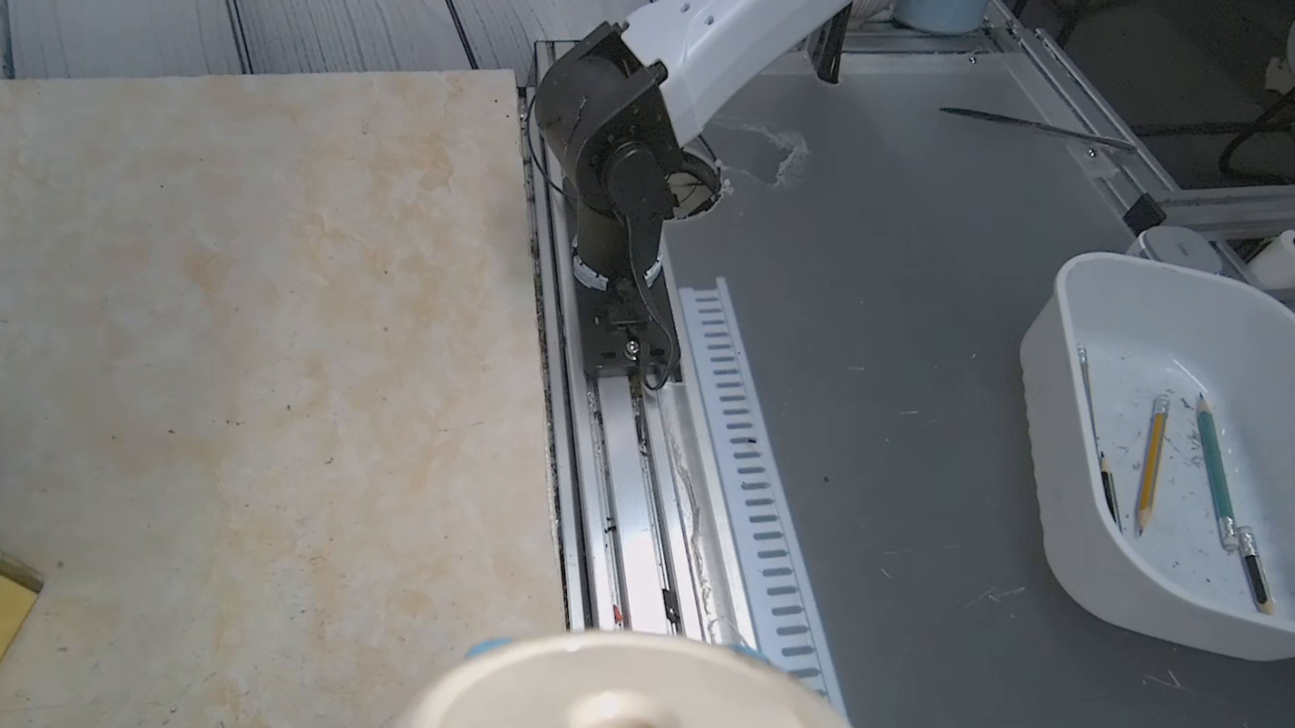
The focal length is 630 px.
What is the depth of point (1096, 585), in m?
0.351
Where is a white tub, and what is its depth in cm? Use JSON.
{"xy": [1175, 329], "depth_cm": 44.9}
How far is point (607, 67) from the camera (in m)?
0.368
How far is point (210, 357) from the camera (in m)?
0.431
